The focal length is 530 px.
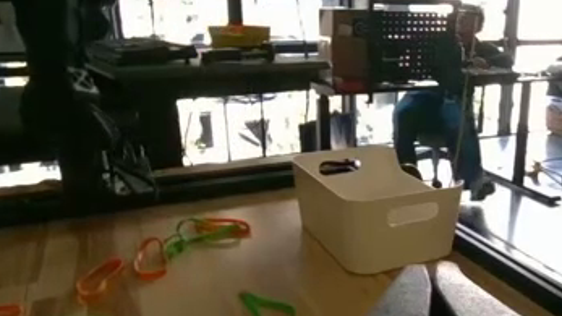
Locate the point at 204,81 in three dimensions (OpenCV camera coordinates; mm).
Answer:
(-150, -156, 1154)

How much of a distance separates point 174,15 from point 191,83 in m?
2.080

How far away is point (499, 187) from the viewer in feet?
10.825

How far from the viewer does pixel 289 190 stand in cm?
78.6

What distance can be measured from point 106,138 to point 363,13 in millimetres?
1900

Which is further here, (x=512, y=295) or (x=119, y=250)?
(x=119, y=250)

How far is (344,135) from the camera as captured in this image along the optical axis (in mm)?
3090

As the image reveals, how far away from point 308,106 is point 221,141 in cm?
59.7

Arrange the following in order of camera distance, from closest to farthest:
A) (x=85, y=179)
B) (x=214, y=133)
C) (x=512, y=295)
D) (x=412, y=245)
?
(x=512, y=295), (x=412, y=245), (x=85, y=179), (x=214, y=133)

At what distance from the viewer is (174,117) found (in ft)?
3.787

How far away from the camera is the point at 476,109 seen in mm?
2909

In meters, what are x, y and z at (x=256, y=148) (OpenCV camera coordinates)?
(-0.131, -0.054, 3.281)

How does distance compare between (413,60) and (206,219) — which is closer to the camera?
(206,219)

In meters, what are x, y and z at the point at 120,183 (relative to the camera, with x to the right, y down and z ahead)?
(-0.209, 0.037, 0.758)

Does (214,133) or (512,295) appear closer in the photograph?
(512,295)

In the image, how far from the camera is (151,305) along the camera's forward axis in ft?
1.600

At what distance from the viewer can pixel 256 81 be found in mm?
1190

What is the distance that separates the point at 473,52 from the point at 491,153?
1118 mm

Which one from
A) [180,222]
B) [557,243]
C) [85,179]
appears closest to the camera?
[180,222]

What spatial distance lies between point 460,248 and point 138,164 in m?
0.477

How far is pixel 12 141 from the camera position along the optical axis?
3.241 feet

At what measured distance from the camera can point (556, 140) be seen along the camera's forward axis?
4246mm

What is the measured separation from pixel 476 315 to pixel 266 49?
4.174 feet
